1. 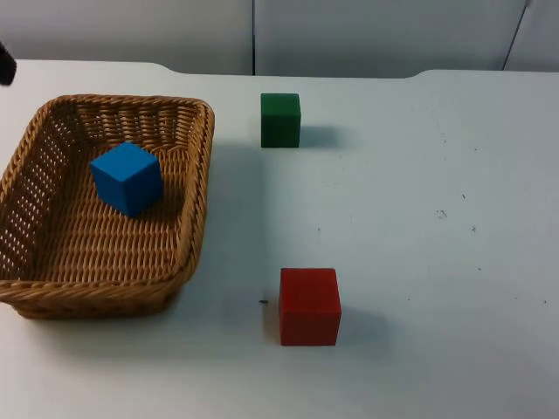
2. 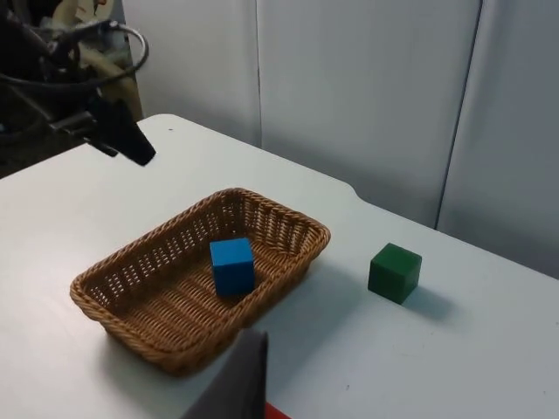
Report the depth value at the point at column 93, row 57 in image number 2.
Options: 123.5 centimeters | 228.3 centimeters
228.3 centimeters
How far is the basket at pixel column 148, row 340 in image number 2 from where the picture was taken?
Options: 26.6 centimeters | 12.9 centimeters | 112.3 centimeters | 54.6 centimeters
54.6 centimeters
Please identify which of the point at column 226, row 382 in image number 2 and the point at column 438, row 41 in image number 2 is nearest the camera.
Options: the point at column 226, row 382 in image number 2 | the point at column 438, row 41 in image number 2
the point at column 226, row 382 in image number 2
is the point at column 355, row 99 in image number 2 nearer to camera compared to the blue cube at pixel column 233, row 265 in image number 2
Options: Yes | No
No
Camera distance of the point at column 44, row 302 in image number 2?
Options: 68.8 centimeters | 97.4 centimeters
68.8 centimeters
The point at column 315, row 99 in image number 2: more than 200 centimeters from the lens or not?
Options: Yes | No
No
